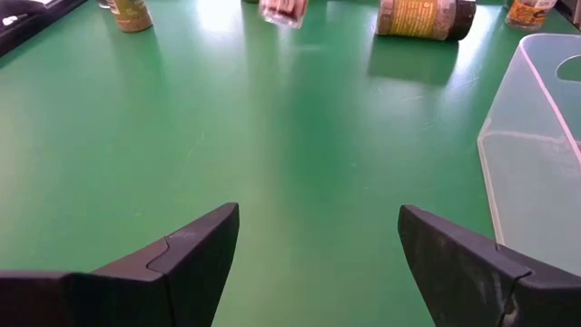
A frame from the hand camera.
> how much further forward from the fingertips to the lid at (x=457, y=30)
About 27.4 centimetres.
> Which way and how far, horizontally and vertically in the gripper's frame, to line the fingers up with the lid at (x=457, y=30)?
17.8 centimetres right, 8.8 centimetres up.
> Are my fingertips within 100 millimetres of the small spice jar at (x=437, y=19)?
No.
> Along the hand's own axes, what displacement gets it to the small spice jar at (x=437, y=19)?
15.4 centimetres right, 10.0 centimetres up, 27.6 centimetres forward.
